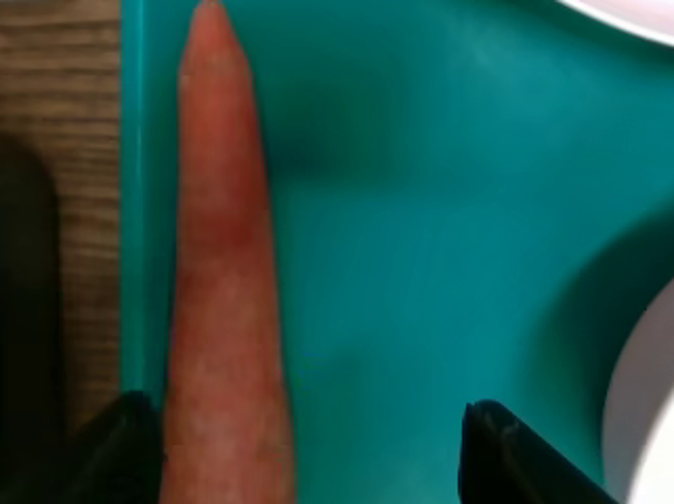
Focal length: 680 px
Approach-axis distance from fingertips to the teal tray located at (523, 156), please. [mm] It's 63 mm.
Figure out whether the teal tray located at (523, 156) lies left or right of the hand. The answer is right.
